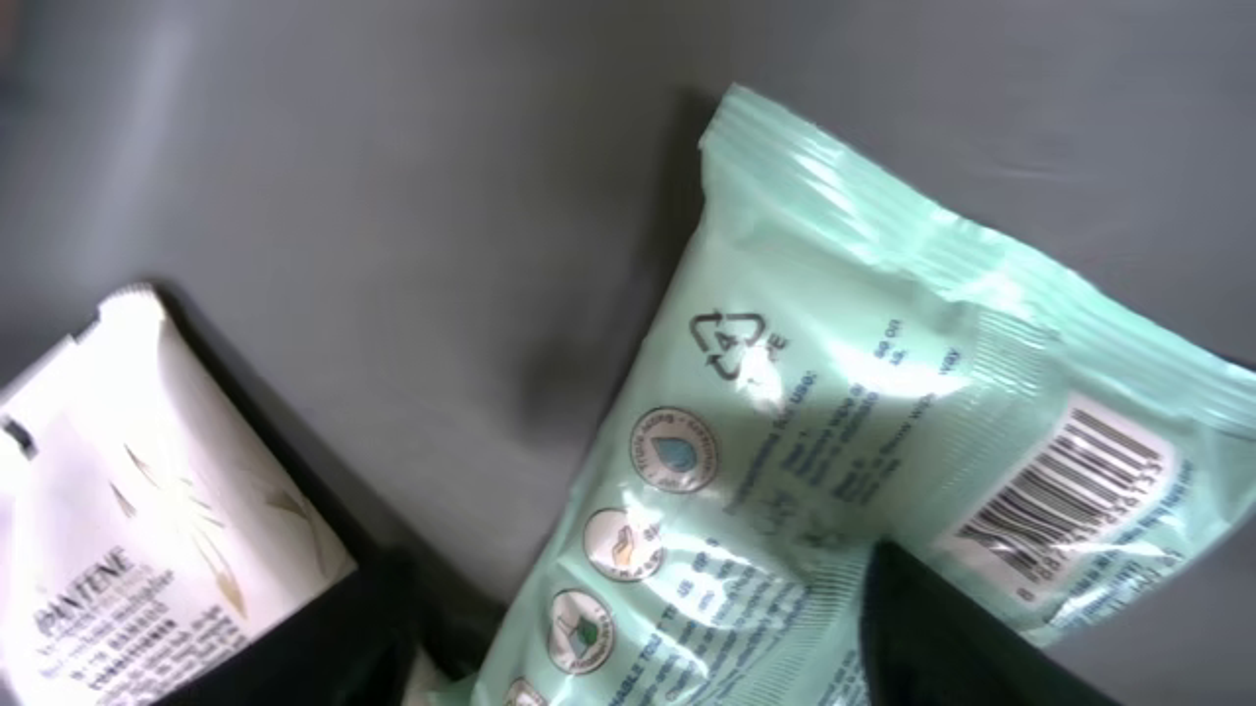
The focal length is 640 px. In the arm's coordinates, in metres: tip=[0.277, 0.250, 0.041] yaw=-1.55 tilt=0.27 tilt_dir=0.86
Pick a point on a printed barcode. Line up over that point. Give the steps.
Printed barcode: pixel (1092, 477)
Going straight down, the gripper lands at: (634, 552)
Gap right in the picture ≈ 0.066 m
Gap up in the picture ≈ 0.017 m
Picture right, in the arm's axes = (cos(yaw), sin(yaw)) = (cos(-1.55), sin(-1.55)) = (0.021, -1.000)
Picture up, in the arm's axes = (-sin(yaw), cos(yaw)) = (1.000, 0.021)
Move = gap right × picture right + gap up × picture up = 0.066 × (0.021, -1.000) + 0.017 × (1.000, 0.021) = (0.018, -0.066) m
New position = tip + move = (0.277, 0.250) + (0.018, -0.066) = (0.295, 0.184) m
Distance to move = √(0.018² + (-0.066)²) = 0.068 m
Already lined up (within 0.02 m)? 0.068 ≥ 0.02, so no
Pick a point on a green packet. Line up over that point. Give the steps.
Green packet: pixel (895, 385)
Going straight down, the gripper lands at: (634, 552)
Gap right in the picture ≈ 0.039 m
Gap up in the picture ≈ 0.029 m
Picture right, in the arm's axes = (cos(yaw), sin(yaw)) = (cos(-1.55), sin(-1.55)) = (0.021, -1.000)
Picture up, in the arm's axes = (-sin(yaw), cos(yaw)) = (1.000, 0.021)
Move = gap right × picture right + gap up × picture up = 0.039 × (0.021, -1.000) + 0.029 × (1.000, 0.021) = (0.030, -0.038) m
New position = tip + move = (0.277, 0.250) + (0.030, -0.038) = (0.307, 0.212) m
Distance to move = √(0.030² + (-0.038)²) = 0.048 m
Already lined up (within 0.02 m)? 0.048 ≥ 0.02, so no
